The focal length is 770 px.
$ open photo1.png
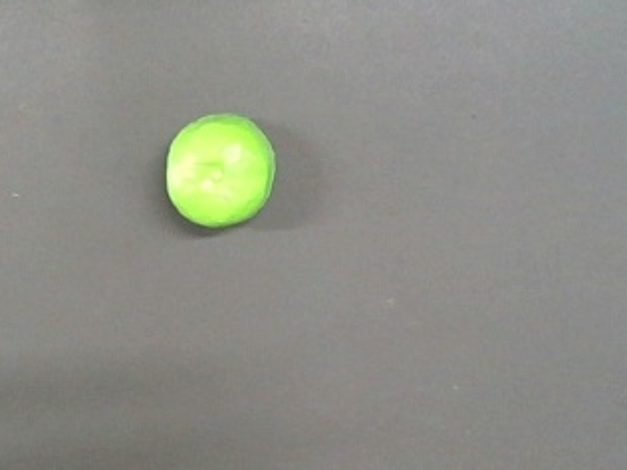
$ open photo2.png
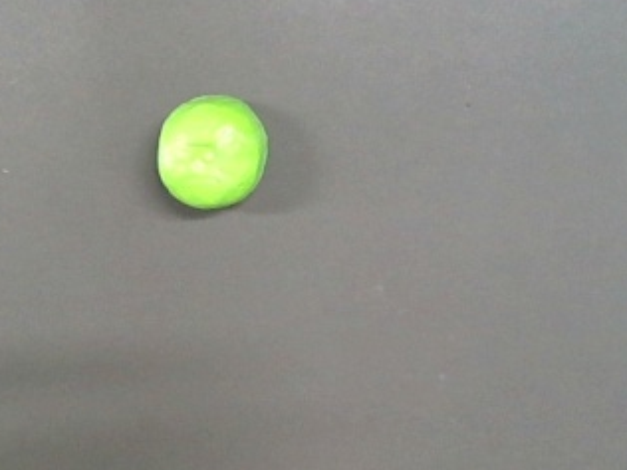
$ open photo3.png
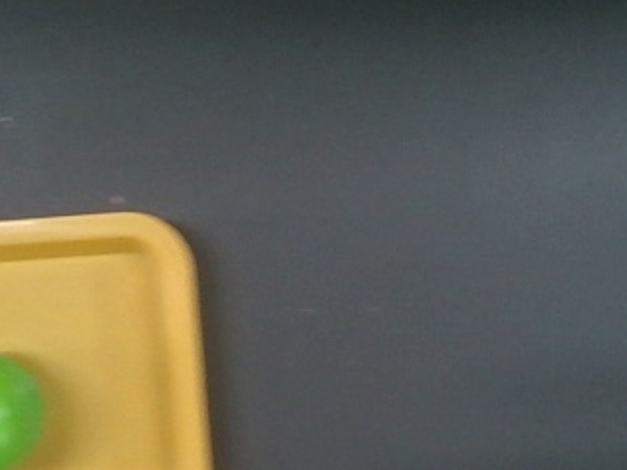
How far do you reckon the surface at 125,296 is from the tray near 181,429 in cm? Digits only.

8.6

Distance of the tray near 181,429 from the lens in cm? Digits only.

43.6

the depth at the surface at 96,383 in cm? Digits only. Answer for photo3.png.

44.8

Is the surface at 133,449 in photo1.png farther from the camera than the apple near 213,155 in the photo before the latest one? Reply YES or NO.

YES

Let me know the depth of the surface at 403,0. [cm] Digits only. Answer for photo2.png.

55.0

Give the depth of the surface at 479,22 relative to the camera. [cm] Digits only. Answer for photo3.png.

48.2

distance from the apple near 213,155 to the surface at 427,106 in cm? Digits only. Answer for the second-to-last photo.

16.9

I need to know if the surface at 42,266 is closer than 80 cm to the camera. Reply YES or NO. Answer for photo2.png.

YES

